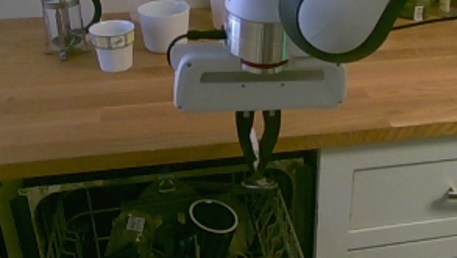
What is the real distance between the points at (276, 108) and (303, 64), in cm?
7.4
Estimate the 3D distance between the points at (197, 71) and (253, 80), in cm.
6.5
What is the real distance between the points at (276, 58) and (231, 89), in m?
0.074
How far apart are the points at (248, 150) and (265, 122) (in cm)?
4.5
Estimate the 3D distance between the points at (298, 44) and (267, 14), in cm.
9.0
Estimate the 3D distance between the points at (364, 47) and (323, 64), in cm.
16.0
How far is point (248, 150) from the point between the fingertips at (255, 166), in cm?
3.7
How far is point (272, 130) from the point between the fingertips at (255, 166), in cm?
6.6
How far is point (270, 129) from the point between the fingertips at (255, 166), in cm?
6.8
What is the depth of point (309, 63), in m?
0.694
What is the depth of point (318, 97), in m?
0.731
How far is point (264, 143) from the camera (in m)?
0.764
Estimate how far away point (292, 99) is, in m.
0.728
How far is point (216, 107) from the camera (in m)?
0.721
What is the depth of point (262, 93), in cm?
71.8
